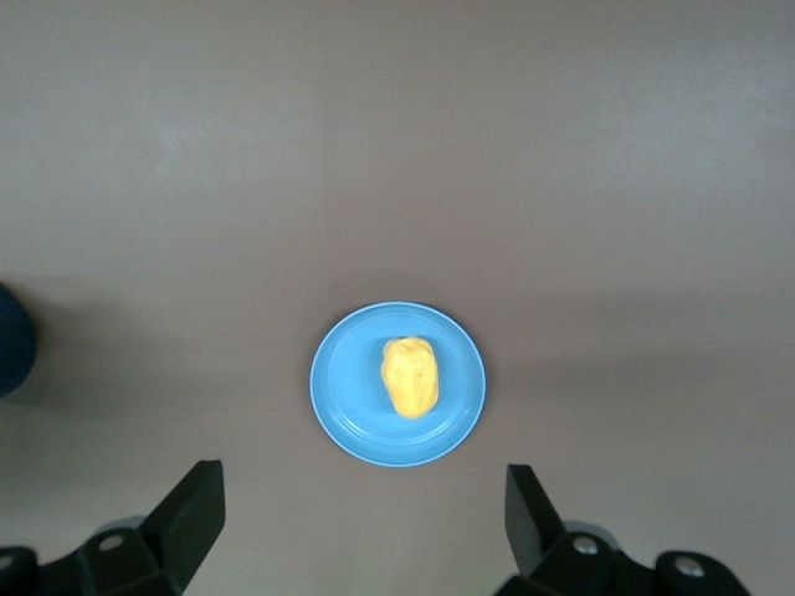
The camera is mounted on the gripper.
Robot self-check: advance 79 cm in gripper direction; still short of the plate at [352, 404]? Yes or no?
no
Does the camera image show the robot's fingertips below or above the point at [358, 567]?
above
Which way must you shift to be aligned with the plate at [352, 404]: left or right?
left
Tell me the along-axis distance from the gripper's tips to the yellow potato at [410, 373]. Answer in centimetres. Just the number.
33.5
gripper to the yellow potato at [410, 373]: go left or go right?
right
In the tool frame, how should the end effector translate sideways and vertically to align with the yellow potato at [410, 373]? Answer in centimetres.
2.4 to the right / 5.6 down
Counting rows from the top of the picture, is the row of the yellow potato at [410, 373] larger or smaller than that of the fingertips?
smaller
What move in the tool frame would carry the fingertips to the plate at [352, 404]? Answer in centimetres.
4.2 to the left / 10.8 down / 39.1 forward
